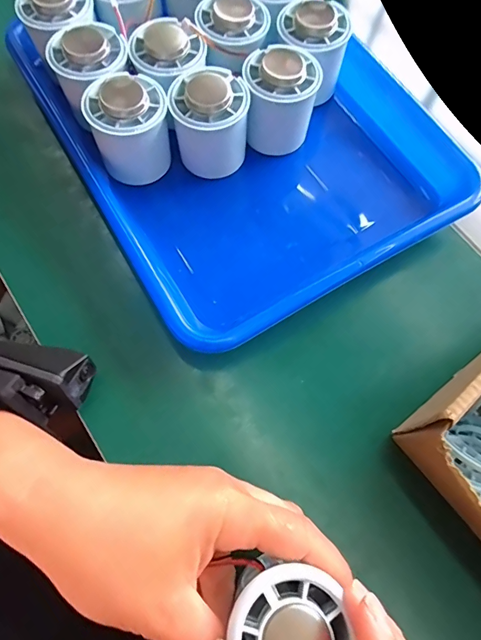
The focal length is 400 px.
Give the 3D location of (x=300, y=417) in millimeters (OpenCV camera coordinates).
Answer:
(39, 63, 259)

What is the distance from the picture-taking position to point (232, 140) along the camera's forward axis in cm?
28.9

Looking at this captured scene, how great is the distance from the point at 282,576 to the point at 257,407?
0.335ft

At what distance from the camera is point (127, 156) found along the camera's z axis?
0.28 meters

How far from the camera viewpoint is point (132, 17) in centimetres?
30.4

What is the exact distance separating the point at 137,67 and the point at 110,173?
75 millimetres

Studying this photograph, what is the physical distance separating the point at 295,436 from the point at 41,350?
16.4cm

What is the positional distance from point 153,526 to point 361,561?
13.3cm

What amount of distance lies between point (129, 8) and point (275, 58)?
12.0cm

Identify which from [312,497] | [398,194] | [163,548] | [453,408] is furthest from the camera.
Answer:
[398,194]

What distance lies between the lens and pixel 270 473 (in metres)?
0.25

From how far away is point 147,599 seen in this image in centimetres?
16.3

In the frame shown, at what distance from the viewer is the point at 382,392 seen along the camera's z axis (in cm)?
26.8

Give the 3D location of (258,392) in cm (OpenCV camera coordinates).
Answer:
(1.2, 4.8, 26.6)

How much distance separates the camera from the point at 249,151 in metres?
0.32

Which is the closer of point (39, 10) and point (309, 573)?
point (309, 573)

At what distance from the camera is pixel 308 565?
0.18 m

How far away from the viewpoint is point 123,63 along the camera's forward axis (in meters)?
0.29

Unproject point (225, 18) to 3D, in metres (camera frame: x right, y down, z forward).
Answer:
(-0.011, -0.219, 0.297)

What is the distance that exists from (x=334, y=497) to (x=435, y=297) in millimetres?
160

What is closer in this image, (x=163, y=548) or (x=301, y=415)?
(x=163, y=548)

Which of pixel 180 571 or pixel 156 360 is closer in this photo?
pixel 180 571

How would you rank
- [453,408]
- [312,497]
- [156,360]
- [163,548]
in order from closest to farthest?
[163,548], [453,408], [312,497], [156,360]
